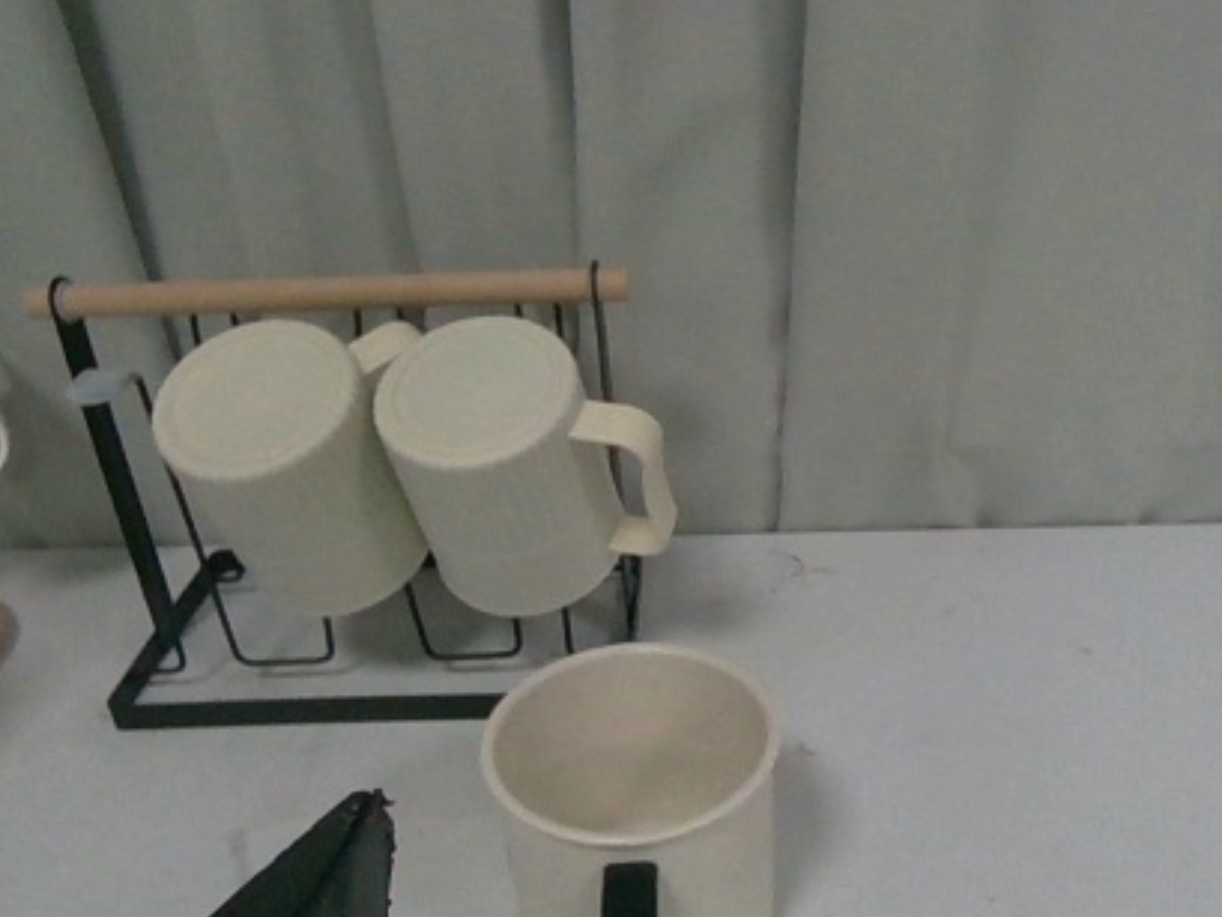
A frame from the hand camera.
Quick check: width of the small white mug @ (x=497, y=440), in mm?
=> around 87 mm
